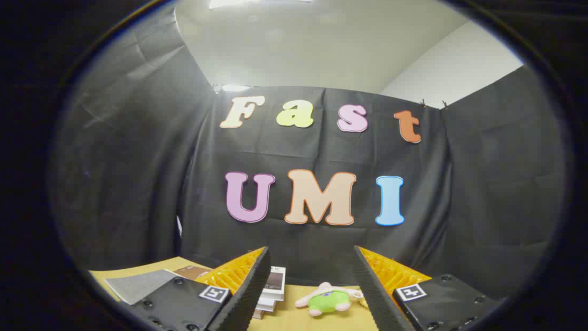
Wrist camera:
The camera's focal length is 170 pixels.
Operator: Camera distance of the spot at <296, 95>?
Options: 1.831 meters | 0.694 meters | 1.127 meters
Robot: 1.127 meters
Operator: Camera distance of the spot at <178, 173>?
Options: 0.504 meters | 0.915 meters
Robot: 0.915 meters
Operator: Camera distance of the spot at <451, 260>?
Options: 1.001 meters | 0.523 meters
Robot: 0.523 meters
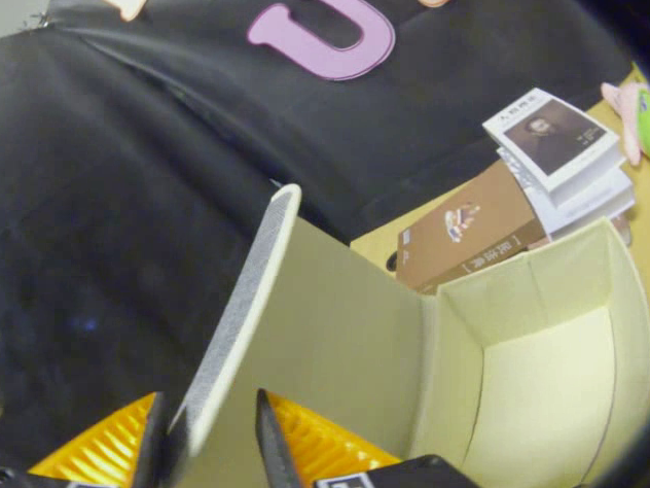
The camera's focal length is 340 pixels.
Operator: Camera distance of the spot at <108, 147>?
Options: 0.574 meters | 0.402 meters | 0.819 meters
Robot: 0.574 meters
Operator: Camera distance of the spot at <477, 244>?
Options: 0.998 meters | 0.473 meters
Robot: 0.473 meters
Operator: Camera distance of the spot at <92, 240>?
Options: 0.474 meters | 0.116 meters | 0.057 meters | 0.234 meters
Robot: 0.474 meters
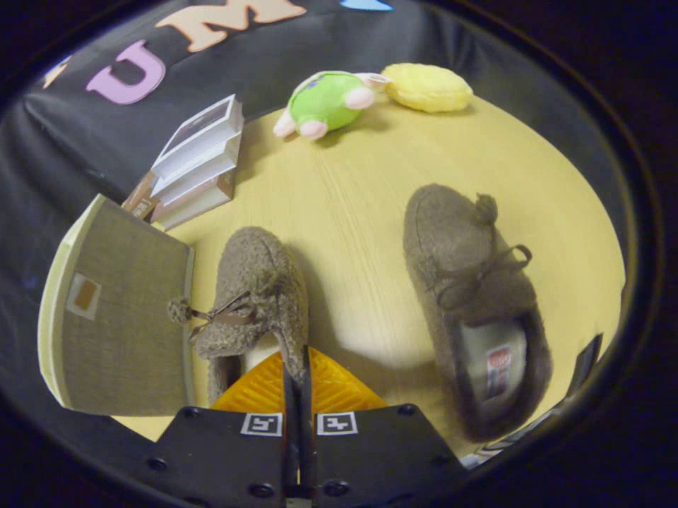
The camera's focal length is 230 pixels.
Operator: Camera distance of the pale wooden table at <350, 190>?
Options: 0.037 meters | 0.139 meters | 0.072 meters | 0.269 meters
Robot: 0.269 meters
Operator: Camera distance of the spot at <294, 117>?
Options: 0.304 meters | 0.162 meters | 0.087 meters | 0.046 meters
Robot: 0.304 meters
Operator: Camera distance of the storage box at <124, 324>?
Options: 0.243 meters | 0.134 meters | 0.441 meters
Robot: 0.134 meters
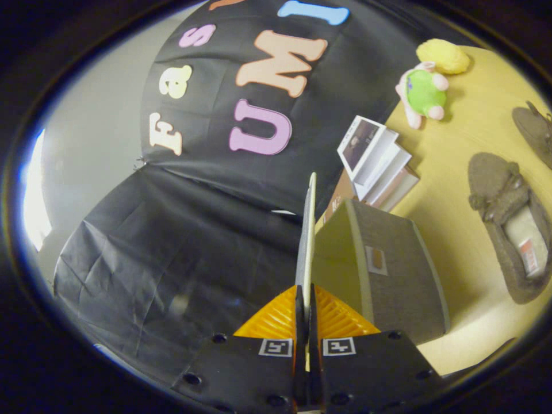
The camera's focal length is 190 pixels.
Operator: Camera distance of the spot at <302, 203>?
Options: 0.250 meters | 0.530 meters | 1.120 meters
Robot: 1.120 meters
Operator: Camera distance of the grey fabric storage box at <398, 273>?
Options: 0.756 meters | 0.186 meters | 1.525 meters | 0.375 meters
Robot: 0.186 meters
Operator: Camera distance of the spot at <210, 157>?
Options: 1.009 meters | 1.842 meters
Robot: 1.009 meters
